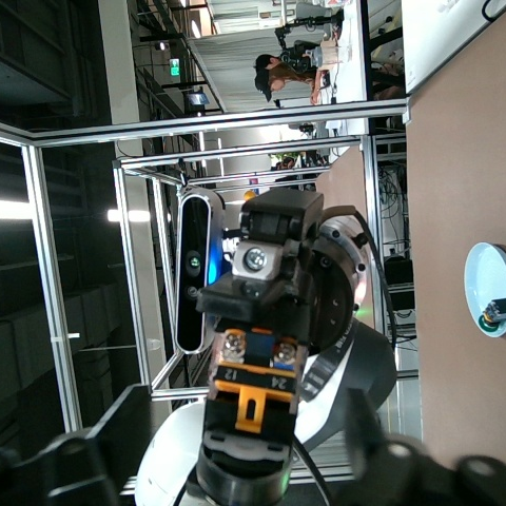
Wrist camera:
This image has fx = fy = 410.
Q1. Is the switch at <254, 405> positioned less than 2.1 cm from the arm's fingertips? Return a boolean.
A1. false

